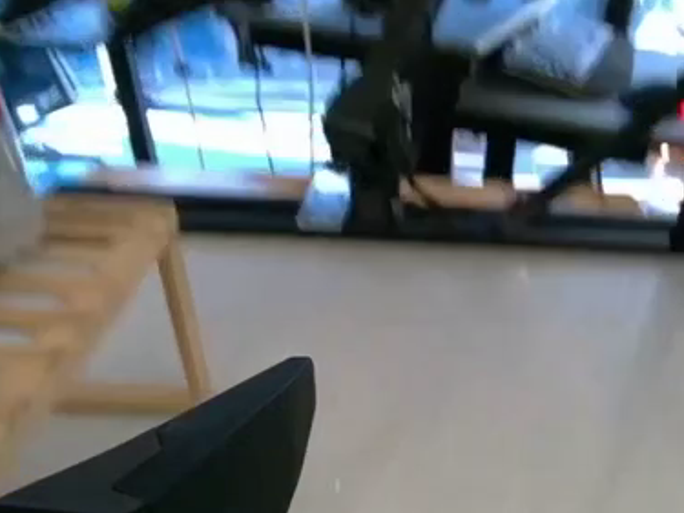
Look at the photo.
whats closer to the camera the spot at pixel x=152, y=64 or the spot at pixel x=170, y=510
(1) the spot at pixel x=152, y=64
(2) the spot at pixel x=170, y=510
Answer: 2
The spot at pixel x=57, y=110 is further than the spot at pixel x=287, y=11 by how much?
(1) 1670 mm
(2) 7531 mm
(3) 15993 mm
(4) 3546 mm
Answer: 1
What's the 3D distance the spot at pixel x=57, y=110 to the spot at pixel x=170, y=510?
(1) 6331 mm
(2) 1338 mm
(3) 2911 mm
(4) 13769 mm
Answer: 3
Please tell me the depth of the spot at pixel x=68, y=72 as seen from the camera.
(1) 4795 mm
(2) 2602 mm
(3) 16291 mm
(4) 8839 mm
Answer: 2
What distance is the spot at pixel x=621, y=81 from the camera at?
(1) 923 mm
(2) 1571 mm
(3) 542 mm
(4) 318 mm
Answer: 1
